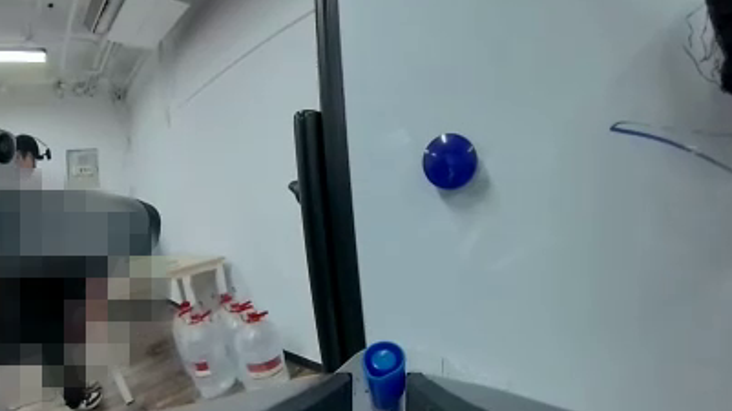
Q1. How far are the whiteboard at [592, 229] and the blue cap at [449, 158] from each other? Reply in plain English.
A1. My estimate is 80 mm.

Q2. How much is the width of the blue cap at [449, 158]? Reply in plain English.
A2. Maybe 29 mm.

